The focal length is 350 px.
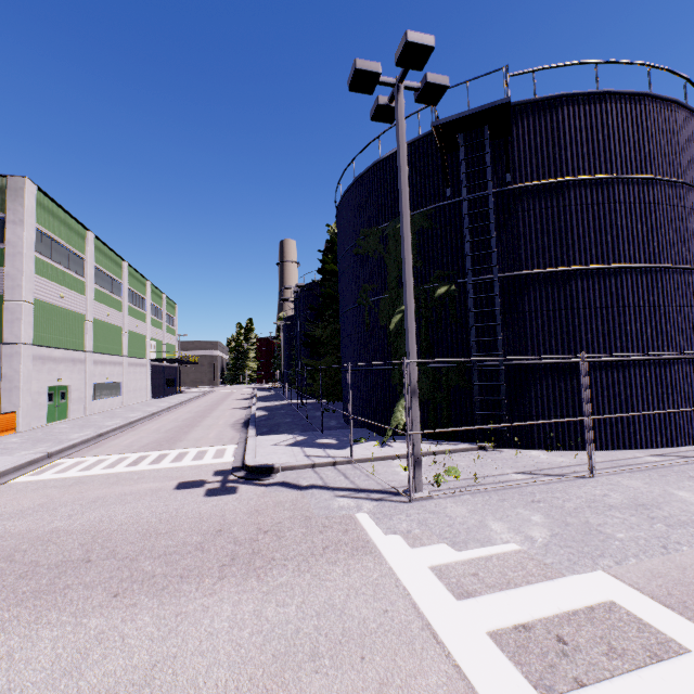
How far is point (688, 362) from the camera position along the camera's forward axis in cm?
1179

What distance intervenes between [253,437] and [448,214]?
39.5 ft

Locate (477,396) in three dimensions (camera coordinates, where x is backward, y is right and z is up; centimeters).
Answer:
(-1219, 459, -173)

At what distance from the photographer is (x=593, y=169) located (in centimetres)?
1188

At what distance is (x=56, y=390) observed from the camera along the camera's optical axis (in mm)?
24156

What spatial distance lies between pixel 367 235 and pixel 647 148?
10493mm

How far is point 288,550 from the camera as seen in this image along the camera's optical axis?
19.5 feet

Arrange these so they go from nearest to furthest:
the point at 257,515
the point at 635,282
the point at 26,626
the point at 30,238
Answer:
the point at 26,626
the point at 257,515
the point at 635,282
the point at 30,238

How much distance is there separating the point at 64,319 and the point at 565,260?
30.7 metres

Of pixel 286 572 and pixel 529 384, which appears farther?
pixel 529 384

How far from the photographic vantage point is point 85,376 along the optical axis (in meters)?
27.7

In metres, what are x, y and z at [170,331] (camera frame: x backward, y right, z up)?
(-55.81, -28.34, 2.53)

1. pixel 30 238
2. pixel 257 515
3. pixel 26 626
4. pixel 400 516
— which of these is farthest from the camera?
pixel 30 238

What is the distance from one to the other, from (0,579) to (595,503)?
10.7 meters

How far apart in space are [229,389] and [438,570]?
214ft

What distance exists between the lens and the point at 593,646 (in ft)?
12.2

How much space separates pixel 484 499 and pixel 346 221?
48.3ft

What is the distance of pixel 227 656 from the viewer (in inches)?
148

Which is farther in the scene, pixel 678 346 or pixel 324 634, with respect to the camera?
pixel 678 346

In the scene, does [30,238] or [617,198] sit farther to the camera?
[30,238]

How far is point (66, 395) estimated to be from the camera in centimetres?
2538

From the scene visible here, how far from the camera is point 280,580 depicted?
5098mm

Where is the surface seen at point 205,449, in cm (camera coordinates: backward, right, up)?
(-1420, -579, -419)
